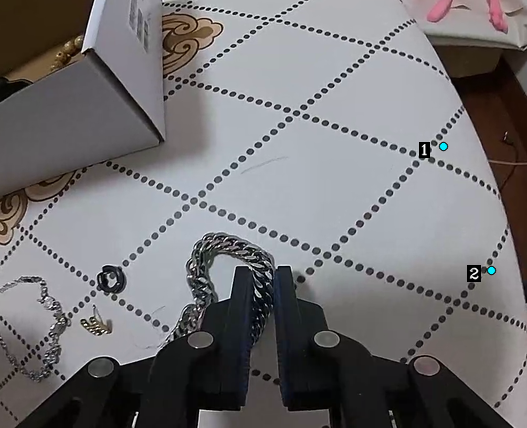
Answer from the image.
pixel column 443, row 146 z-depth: 13.5 cm
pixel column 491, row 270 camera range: 11.9 cm
